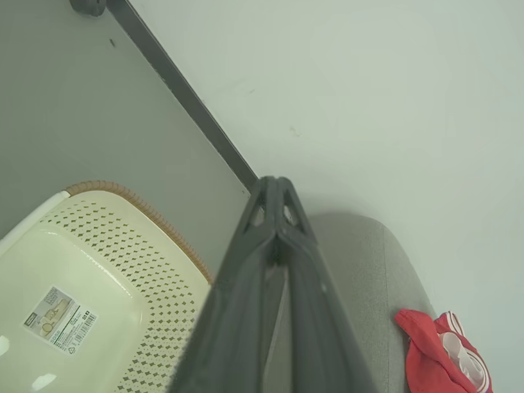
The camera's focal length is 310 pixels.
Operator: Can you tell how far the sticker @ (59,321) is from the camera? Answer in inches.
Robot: I'd say 16.7 inches.
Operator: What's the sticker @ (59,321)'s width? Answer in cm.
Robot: 8.3 centimetres or so.
